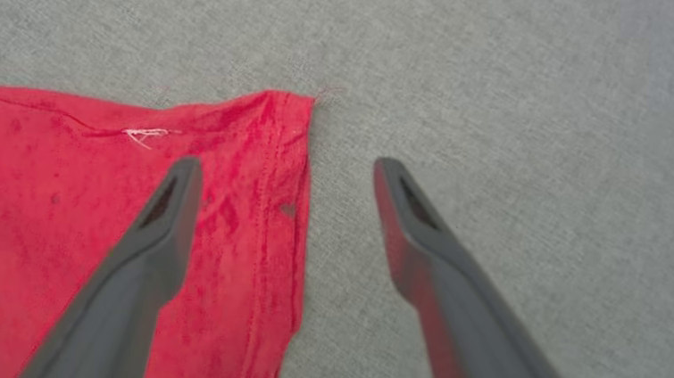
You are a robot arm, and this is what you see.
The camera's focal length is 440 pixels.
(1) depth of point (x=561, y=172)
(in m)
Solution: 0.231 m
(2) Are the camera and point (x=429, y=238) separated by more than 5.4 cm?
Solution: yes
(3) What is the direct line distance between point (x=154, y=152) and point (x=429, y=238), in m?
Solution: 0.154 m
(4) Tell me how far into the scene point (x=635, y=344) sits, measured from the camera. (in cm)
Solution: 23.0 cm
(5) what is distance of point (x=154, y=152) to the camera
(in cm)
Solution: 19.7 cm
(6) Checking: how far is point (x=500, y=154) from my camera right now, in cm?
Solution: 22.6 cm
